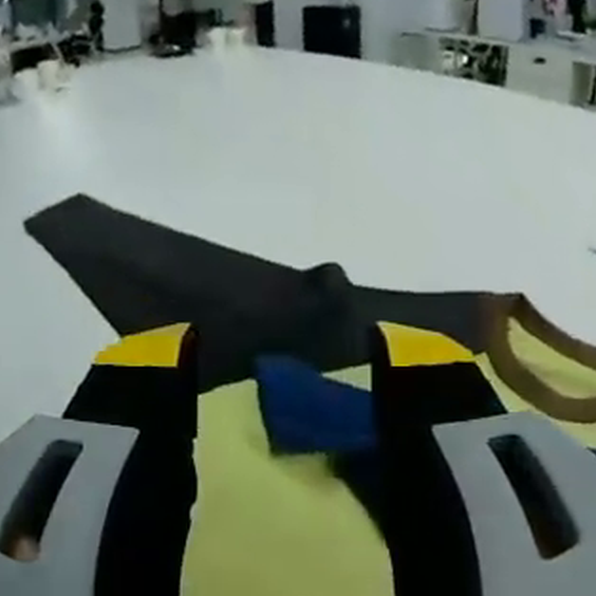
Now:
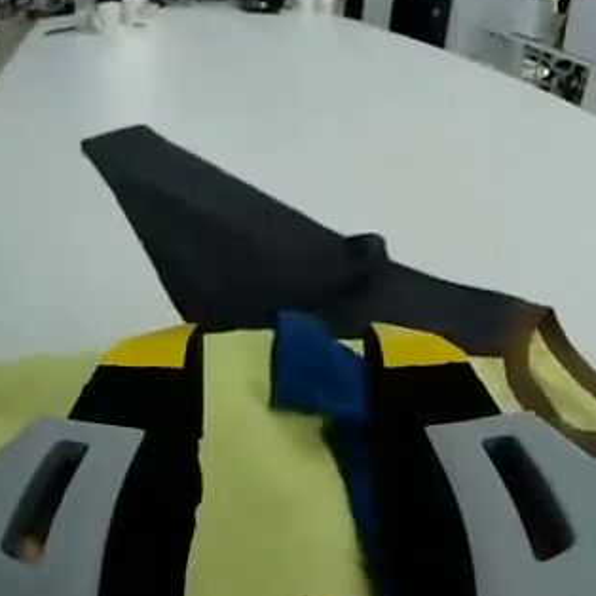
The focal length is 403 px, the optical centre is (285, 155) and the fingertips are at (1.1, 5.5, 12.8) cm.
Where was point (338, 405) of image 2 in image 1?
[336, 436]
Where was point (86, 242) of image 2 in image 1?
[49, 324]
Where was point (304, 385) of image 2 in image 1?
[297, 425]
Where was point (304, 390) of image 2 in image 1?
[298, 430]
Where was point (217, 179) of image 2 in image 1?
[164, 237]
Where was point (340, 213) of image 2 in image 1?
[292, 249]
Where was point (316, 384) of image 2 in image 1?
[308, 422]
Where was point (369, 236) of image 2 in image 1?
[326, 266]
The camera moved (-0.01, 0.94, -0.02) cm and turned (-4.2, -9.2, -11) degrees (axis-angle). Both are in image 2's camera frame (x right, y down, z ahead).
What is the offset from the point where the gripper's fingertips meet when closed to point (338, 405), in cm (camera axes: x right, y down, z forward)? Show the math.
Same point in image 1: (336, 436)
Lens distortion: too large to triangulate
Depth ≈ 17.0 cm
Right of the camera ≈ 2.7 cm
Down from the camera ≈ 12.4 cm
Offset = (right, down, depth) - fingertips = (2.7, 12.4, 17.0) - (1.1, 5.5, 12.8) = (1.6, 6.9, 4.2) cm
Between the fingers? no
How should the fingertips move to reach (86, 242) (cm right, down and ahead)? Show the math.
Same point in image 1: (49, 324)
Lens distortion: too large to triangulate
Depth ≈ 27.5 cm
Right of the camera ≈ -15.1 cm
Down from the camera ≈ 6.6 cm
Offset = (right, down, depth) - fingertips = (-15.1, 6.6, 27.5) - (1.1, 5.5, 12.8) = (-16.2, 1.1, 14.7) cm
Between the fingers? no
